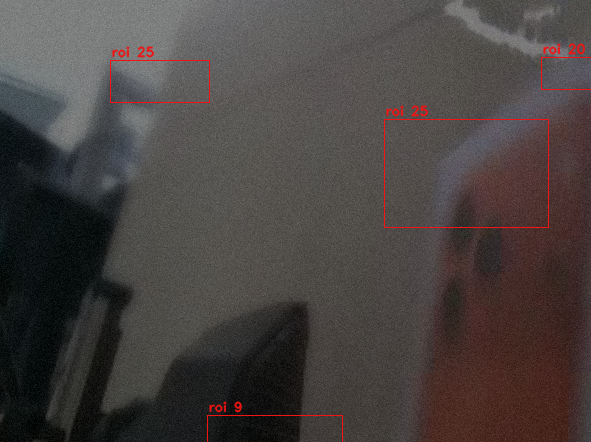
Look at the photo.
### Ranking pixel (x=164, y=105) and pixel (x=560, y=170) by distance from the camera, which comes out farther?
pixel (x=164, y=105)

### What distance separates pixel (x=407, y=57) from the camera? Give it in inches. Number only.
14.0

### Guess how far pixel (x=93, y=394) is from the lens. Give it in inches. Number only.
9.9

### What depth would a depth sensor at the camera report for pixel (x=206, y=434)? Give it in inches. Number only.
2.7

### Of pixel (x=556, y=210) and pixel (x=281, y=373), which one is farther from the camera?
pixel (x=556, y=210)

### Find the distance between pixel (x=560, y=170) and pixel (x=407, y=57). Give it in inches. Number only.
8.5

